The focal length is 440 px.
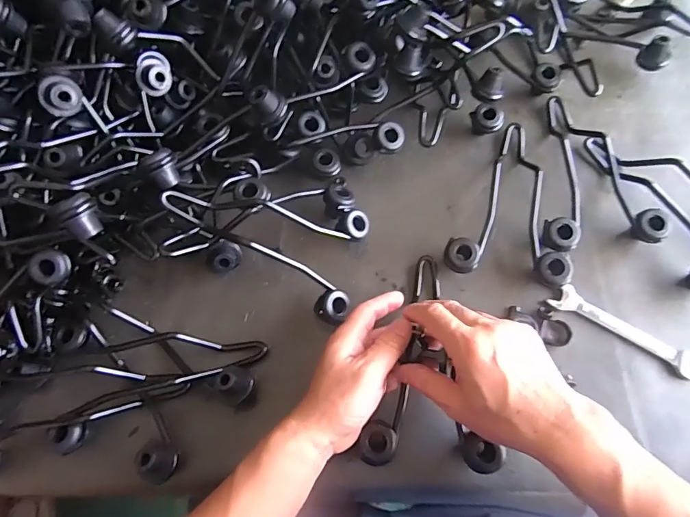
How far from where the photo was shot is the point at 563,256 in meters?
0.420

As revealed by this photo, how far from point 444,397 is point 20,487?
381mm

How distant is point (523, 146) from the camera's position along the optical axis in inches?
19.65

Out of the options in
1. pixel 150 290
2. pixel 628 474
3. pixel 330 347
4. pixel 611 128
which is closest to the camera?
pixel 628 474

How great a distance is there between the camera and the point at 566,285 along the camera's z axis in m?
0.434

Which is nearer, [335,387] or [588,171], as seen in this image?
[335,387]

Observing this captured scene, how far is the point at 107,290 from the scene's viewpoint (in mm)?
451

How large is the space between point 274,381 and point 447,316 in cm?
19.1

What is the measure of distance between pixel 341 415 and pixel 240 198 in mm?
218

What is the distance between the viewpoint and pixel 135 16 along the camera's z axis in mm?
415

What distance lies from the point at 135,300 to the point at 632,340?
49.3cm

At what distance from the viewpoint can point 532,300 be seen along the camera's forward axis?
0.436 meters

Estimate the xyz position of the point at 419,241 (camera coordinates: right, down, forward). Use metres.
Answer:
(0.079, -0.018, 0.466)

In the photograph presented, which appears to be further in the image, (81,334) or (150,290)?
(150,290)

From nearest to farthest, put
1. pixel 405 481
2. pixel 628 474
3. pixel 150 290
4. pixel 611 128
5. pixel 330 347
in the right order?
pixel 628 474 < pixel 330 347 < pixel 405 481 < pixel 150 290 < pixel 611 128

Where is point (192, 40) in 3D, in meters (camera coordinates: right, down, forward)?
(-0.166, -0.238, 0.480)

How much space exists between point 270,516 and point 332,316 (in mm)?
168

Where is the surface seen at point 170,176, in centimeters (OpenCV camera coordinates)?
(-15.6, -7.4, 39.6)

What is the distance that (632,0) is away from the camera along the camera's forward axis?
0.575 metres

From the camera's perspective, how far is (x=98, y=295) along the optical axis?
0.444 metres

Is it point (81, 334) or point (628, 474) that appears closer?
point (628, 474)

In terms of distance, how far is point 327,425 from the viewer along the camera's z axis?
1.070ft

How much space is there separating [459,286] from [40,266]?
39.6 centimetres
